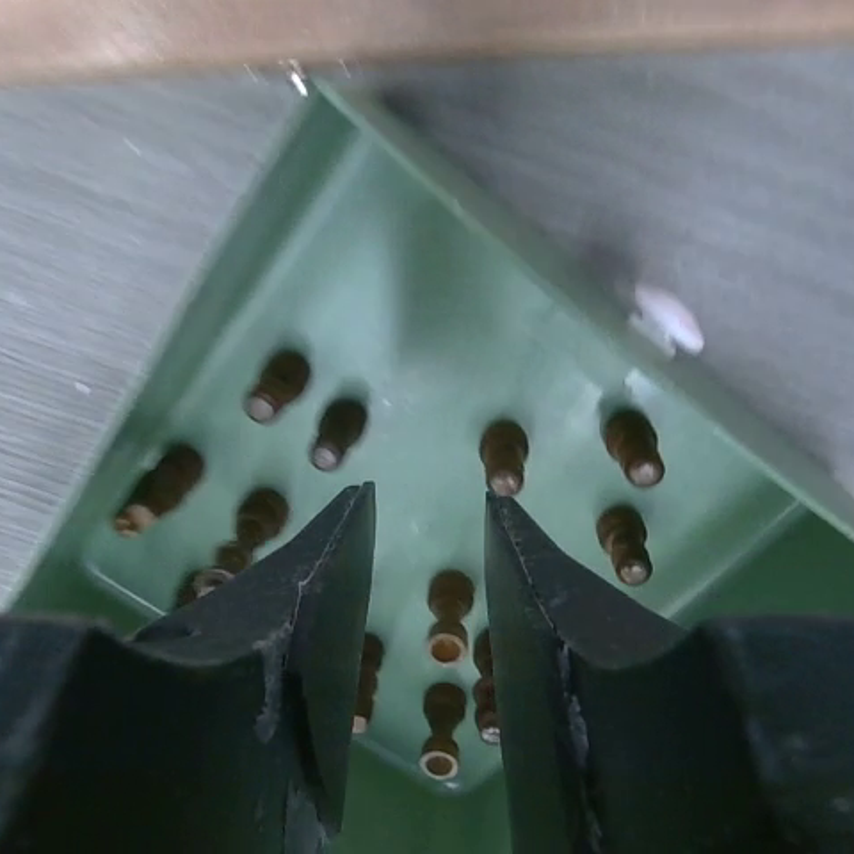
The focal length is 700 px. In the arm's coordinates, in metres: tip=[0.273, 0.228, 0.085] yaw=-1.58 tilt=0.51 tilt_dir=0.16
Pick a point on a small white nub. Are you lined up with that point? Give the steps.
Small white nub: at (659, 306)
Going straight down, the gripper lands at: (451, 400)
Offset right in the picture ≈ 0.053 m
Offset up in the picture ≈ 0.037 m
Picture right, in the arm's axes = (cos(yaw), sin(yaw)) = (cos(-1.58), sin(-1.58)) = (-0.009, -1.000)
Picture up, in the arm's axes = (-sin(yaw), cos(yaw)) = (1.000, -0.009)
Move = offset right × picture right + offset up × picture up = 0.053 × (-0.009, -1.000) + 0.037 × (1.000, -0.009) = (0.037, -0.053) m
Target = tip + move = (0.273, 0.228) + (0.037, -0.053) = (0.310, 0.175) m
Length of the move = √(0.037² + (-0.053)²) = 0.065 m
Lined up (within 0.02 m)? 0.065 ≥ 0.02, so no
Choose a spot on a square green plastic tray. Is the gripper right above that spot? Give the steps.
Square green plastic tray: at (367, 258)
Going straight down, the gripper lands at: (451, 400)
Offset right in the picture ≈ -0.024 m
Offset up in the picture ≈ 0.043 m
Picture right, in the arm's axes = (cos(yaw), sin(yaw)) = (cos(-1.58), sin(-1.58)) = (-0.009, -1.000)
Picture up, in the arm's axes = (-sin(yaw), cos(yaw)) = (1.000, -0.009)
Move = offset right × picture right + offset up × picture up = -0.024 × (-0.009, -1.000) + 0.043 × (1.000, -0.009) = (0.043, 0.024) m
Target = tip + move = (0.273, 0.228) + (0.043, 0.024) = (0.316, 0.252) m
Length of the move = √(0.043² + 0.024²) = 0.049 m
Lined up (within 0.02 m)? 0.049 ≥ 0.02, so no
